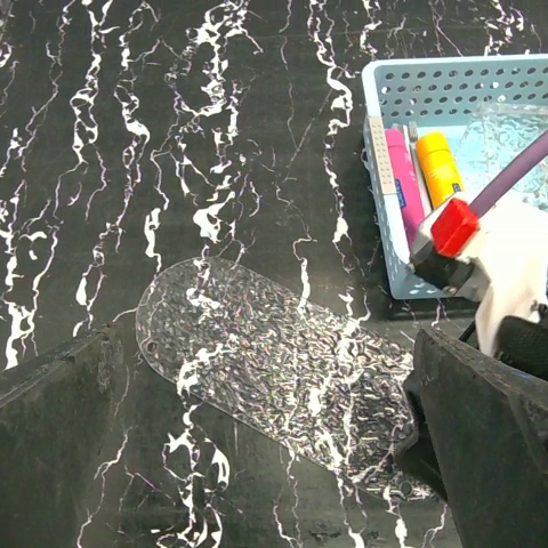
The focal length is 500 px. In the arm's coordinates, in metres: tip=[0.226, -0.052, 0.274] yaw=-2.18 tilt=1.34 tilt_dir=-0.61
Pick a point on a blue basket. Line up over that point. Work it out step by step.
Blue basket: pixel (429, 91)
Spot straight below the gripper: (268, 450)
Offset right in the picture: about 0.151 m
Offset up in the picture: about 0.319 m
Picture right, in the arm's axes = (cos(yaw), sin(yaw)) = (cos(-2.18), sin(-2.18)) = (-0.572, -0.820)
Picture up, in the arm's axes = (-sin(yaw), cos(yaw)) = (0.820, -0.572)
Move = offset right * picture right + offset up * picture up = 0.151 * (-0.572, -0.820) + 0.319 * (0.820, -0.572) = (0.175, -0.306) m
Goal = tip + move = (0.226, -0.052) + (0.175, -0.306) = (0.401, -0.358) m
Length of the move = sqrt(0.175^2 + (-0.306)^2) = 0.353 m
Lined up before the move (within 0.02 m)? 0.353 >= 0.02, so no
